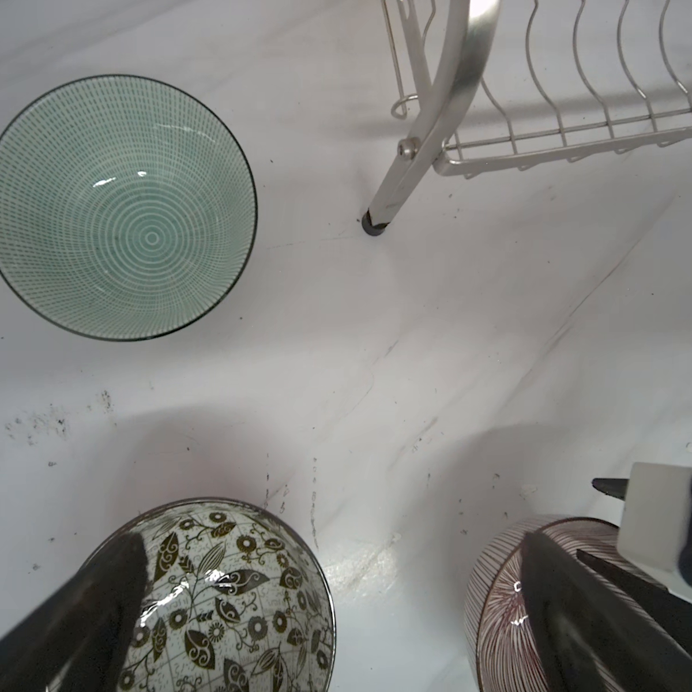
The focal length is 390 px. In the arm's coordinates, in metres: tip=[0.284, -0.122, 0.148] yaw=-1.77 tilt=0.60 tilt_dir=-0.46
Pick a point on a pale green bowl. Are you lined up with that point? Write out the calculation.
Pale green bowl: pixel (118, 183)
Where the gripper would land, going straight down: (289, 454)
Error right in the image ≈ -0.093 m
Error up in the image ≈ 0.139 m
Image right, in the arm's axes = (cos(yaw), sin(yaw)) = (cos(-1.77), sin(-1.77)) = (-0.198, -0.980)
Image up, in the arm's axes = (-sin(yaw), cos(yaw)) = (0.980, -0.198)
Move = error right * image right + error up * image up = -0.093 * (-0.198, -0.980) + 0.139 * (0.980, -0.198) = (0.155, 0.064) m
New position = tip + move = (0.284, -0.122) + (0.155, 0.064) = (0.439, -0.058) m
Distance to move = sqrt(0.155^2 + 0.064^2) = 0.168 m
Lined up (within 0.02 m)? 0.168 >= 0.02, so no
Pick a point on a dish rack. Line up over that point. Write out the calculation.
Dish rack: pixel (576, 119)
Where the gripper would land, going straight down: (289, 454)
Error right in the image ≈ 0.213 m
Error up in the image ≈ 0.223 m
Image right, in the arm's axes = (cos(yaw), sin(yaw)) = (cos(-1.77), sin(-1.77)) = (-0.198, -0.980)
Image up, in the arm's axes = (-sin(yaw), cos(yaw)) = (0.980, -0.198)
Move = error right * image right + error up * image up = 0.213 * (-0.198, -0.980) + 0.223 * (0.980, -0.198) = (0.176, -0.253) m
New position = tip + move = (0.284, -0.122) + (0.176, -0.253) = (0.460, -0.375) m
Distance to move = sqrt(0.176^2 + (-0.253)^2) = 0.308 m
Lined up before moving (within 0.02 m)? 0.308 >= 0.02, so no
